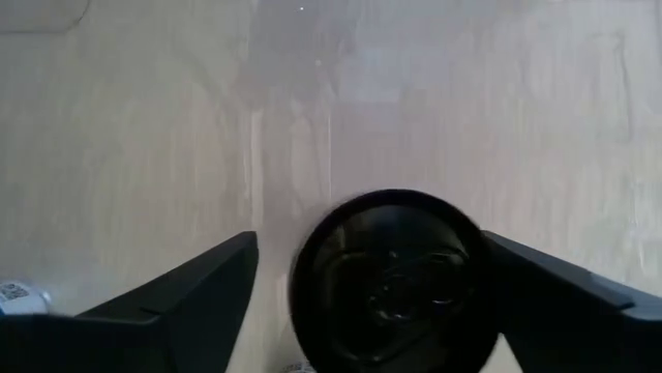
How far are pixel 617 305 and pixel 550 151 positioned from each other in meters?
0.232

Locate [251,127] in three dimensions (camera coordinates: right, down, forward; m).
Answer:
(-0.063, -0.043, 0.247)

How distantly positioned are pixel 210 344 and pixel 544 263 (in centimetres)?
8.0

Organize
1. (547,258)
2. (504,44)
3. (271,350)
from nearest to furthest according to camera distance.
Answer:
(547,258), (271,350), (504,44)

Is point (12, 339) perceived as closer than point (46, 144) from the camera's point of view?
Yes

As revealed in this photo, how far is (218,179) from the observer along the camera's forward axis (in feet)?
0.793

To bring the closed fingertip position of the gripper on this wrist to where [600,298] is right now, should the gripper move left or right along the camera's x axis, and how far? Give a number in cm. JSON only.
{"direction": "right", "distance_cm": 3.9}

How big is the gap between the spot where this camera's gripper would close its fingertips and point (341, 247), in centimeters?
2.3

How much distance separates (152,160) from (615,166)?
0.350 m

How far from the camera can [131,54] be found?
24.8 centimetres

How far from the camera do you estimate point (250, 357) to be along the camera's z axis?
23.1cm

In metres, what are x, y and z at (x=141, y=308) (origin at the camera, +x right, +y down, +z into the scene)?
(-0.035, 0.022, 0.059)

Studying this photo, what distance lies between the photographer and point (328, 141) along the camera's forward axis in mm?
248

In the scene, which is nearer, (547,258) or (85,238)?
(547,258)

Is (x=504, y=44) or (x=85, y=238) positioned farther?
(x=504, y=44)

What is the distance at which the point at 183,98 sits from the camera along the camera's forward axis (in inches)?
9.69

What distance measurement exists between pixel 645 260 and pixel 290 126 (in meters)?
0.287

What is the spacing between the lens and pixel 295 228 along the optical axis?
241 mm

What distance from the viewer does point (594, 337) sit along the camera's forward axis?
0.203 ft

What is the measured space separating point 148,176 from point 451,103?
0.231m

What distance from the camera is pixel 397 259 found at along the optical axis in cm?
8.7

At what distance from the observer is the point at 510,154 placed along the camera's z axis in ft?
0.835

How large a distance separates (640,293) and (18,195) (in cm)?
33.2

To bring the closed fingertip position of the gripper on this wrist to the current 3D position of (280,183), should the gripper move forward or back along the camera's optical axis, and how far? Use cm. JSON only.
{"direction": "forward", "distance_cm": 13.5}

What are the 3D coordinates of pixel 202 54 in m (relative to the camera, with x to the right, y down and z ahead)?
(-0.102, -0.099, 0.250)

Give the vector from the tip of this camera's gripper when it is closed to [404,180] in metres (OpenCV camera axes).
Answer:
(0.039, -0.023, 0.139)

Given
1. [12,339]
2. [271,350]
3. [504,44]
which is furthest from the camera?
[504,44]
